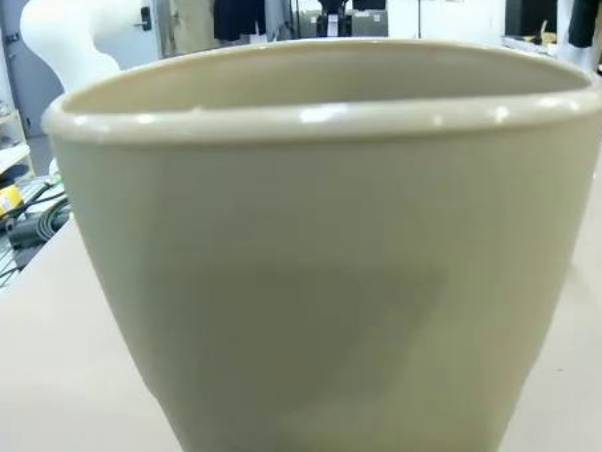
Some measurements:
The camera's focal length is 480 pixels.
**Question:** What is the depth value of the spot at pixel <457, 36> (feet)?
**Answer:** 12.4

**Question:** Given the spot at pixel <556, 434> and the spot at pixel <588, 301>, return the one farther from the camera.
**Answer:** spot at pixel <588, 301>

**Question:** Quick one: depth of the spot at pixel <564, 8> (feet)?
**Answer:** 5.9

